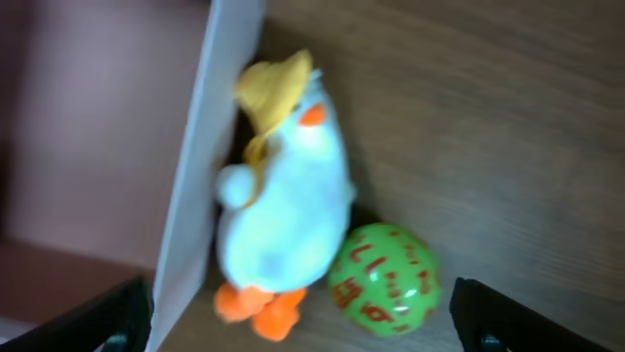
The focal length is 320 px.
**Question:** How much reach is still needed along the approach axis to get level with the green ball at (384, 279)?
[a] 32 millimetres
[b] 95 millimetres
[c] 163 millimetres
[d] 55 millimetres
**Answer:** d

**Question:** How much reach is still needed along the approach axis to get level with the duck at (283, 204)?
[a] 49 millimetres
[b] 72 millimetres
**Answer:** b

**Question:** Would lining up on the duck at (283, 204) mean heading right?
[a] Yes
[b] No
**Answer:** b

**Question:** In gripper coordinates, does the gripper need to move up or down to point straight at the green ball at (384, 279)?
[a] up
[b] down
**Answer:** b

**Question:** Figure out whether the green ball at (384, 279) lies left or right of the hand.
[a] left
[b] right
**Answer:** b

